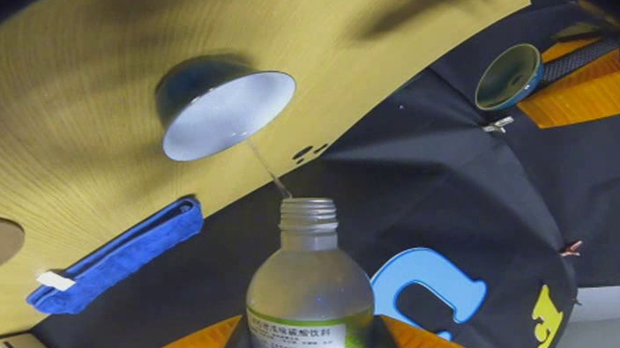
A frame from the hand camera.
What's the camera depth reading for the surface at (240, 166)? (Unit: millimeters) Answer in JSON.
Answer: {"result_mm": 418}
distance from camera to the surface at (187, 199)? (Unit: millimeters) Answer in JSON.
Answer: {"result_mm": 363}
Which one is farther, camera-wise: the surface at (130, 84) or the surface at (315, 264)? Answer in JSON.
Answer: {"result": "surface at (130, 84)"}
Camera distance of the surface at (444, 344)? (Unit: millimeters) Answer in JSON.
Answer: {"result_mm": 81}
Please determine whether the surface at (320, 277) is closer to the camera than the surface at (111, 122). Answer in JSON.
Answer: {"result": true}
